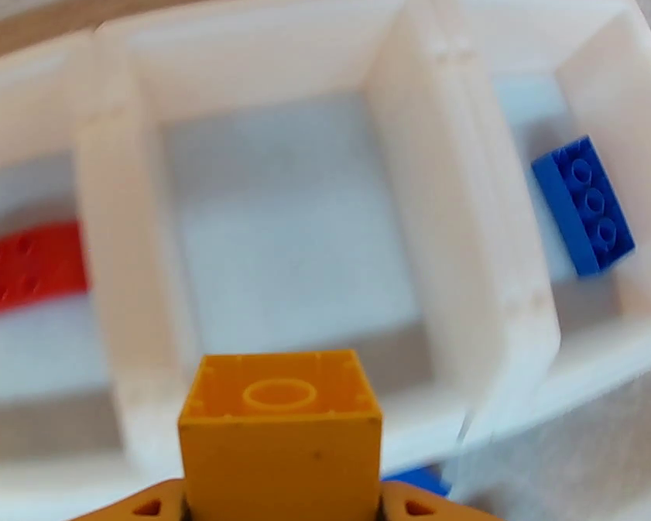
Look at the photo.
When the red brick near x=28, y=268 and the square yellow brick near x=279, y=437 are compared by distance to the camera, the closer is the square yellow brick.
Between point x=248, y=246 and point x=21, y=96, the lens is nearest to point x=21, y=96.
The camera sees the oblong blue brick near x=582, y=209 at a depth of 0.235 meters.
Between the red brick near x=28, y=268 and the oblong blue brick near x=582, y=209, the distance is 0.259 meters.
Measured from the camera, the closer of point x=409, y=154 and point x=538, y=348 is point x=538, y=348.
Seen from the camera, point x=540, y=431 lies at a depth of 0.239 meters.
